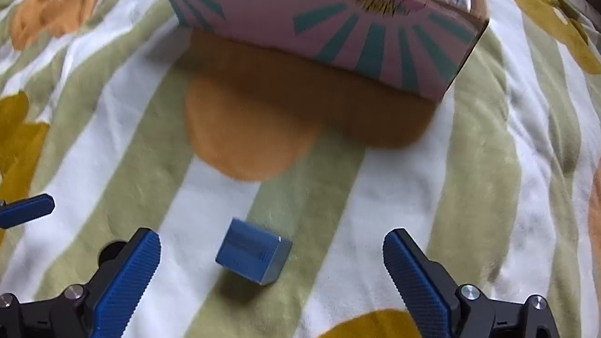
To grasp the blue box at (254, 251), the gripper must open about 46 millimetres.
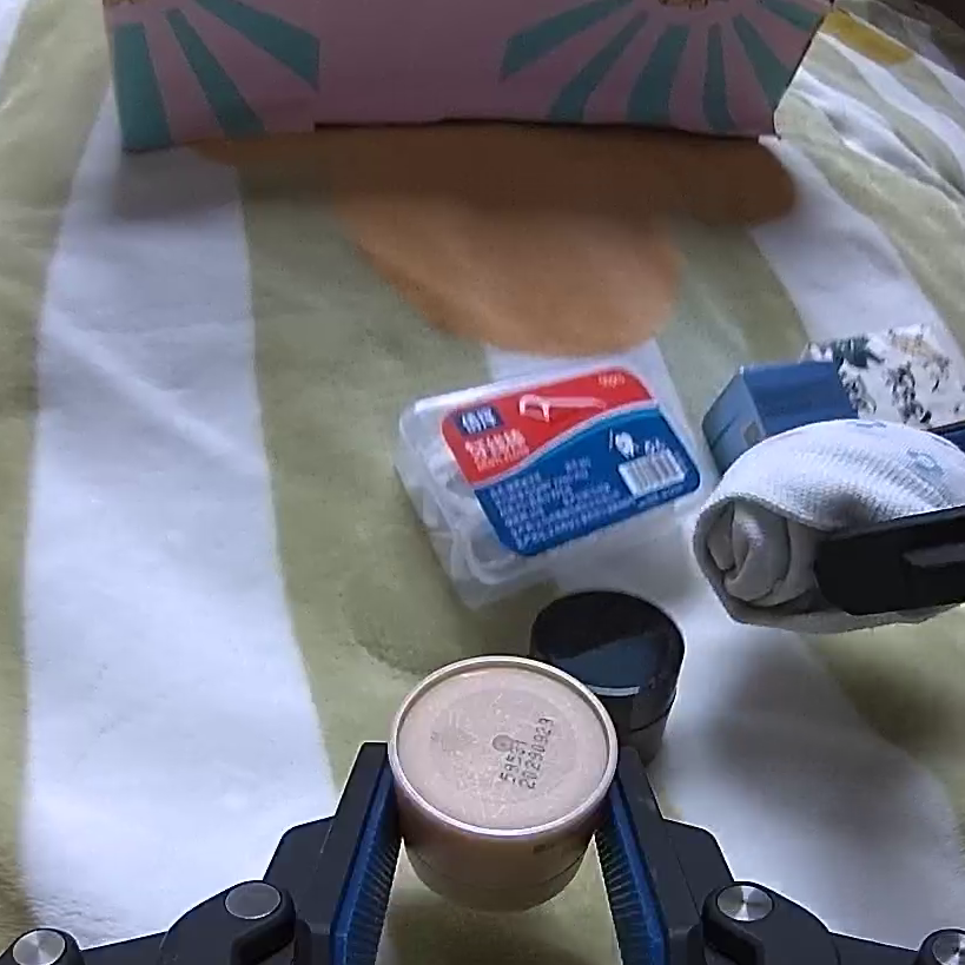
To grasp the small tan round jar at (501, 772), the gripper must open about 33 millimetres.
